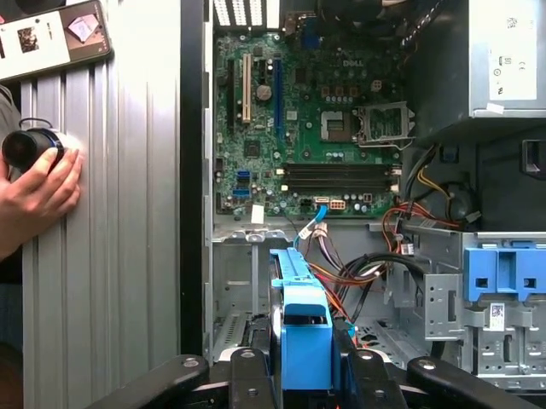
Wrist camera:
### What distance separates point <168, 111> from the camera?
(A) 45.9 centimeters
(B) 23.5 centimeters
A

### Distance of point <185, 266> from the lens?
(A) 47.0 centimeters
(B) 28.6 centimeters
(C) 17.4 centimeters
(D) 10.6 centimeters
B

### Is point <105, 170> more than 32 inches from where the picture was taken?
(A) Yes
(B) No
B

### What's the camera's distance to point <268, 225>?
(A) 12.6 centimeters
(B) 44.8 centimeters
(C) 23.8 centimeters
B

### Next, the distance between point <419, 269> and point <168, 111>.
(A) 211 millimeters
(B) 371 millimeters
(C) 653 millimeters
B

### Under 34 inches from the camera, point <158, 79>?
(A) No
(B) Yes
B

